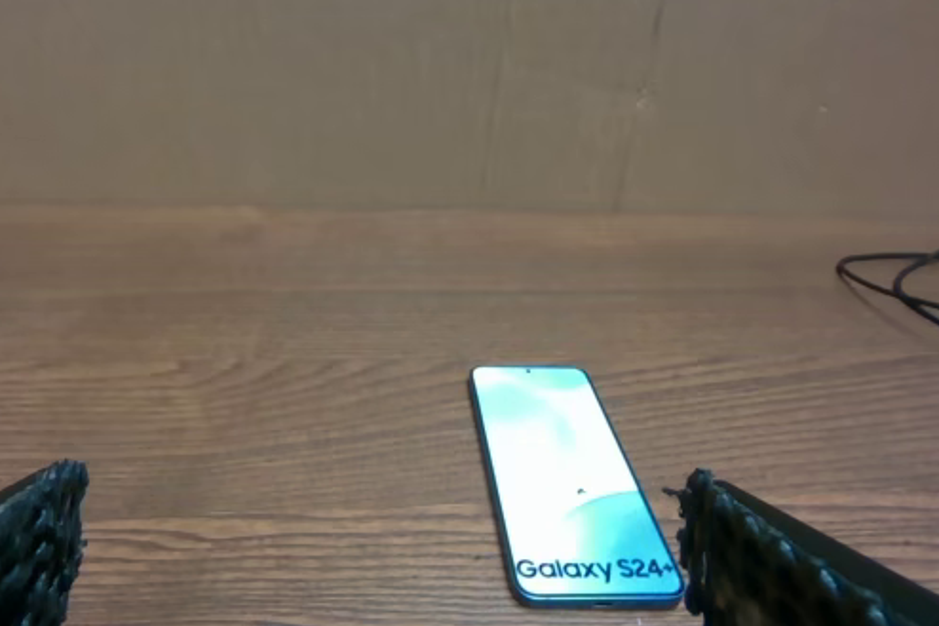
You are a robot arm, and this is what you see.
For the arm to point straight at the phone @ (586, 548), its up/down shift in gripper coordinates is 15.9 cm down.
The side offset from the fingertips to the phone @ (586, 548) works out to 8.8 cm right.
